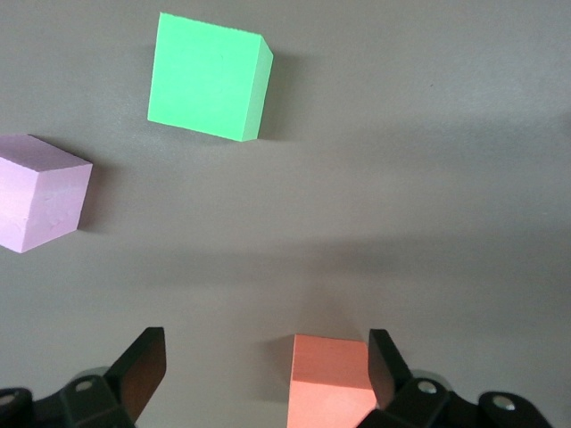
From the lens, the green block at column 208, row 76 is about 0.20 metres away.
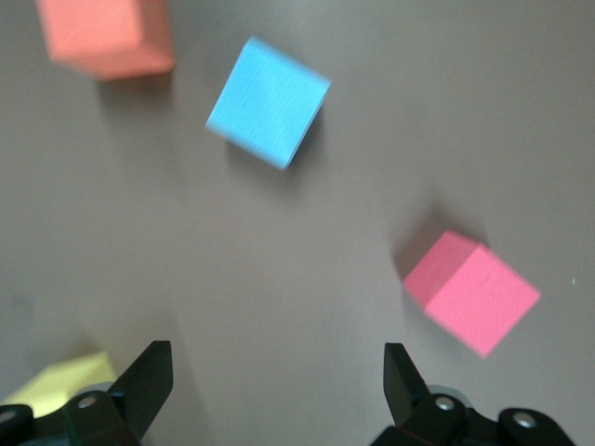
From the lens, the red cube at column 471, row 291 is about 0.25 metres away.
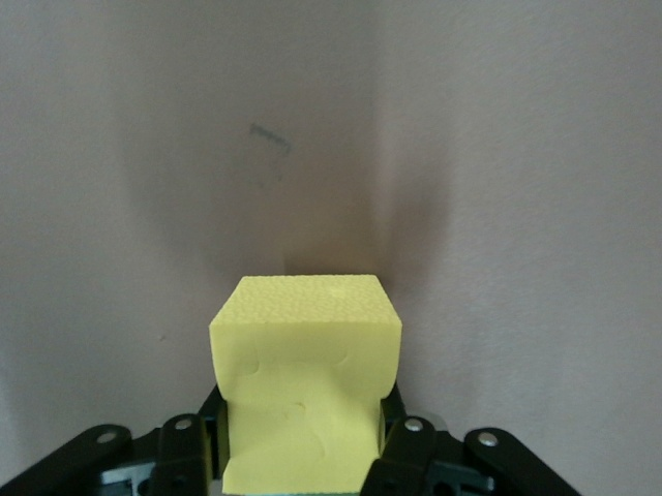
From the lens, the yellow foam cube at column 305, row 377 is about 0.13 metres away.
